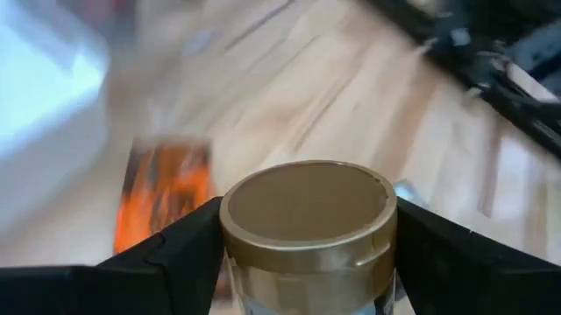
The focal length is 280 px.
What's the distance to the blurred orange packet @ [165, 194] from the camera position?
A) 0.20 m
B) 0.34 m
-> A
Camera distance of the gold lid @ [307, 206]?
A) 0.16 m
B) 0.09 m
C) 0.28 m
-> B
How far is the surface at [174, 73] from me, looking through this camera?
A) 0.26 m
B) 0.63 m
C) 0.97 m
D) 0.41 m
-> A
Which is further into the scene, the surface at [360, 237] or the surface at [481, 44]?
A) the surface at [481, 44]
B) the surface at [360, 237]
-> A
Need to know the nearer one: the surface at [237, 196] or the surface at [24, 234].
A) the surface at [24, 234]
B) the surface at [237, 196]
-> B
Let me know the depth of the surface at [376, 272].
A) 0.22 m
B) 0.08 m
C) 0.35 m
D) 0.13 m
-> B
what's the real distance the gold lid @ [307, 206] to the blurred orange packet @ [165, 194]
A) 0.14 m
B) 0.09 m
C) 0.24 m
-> A
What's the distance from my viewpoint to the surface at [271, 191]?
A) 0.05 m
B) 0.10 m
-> B
